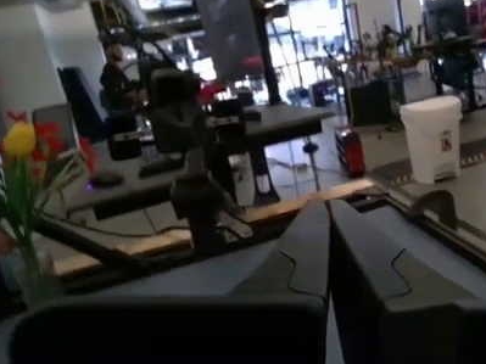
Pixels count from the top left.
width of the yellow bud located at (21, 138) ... 3.9 centimeters
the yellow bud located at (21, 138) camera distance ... 52.2 centimeters
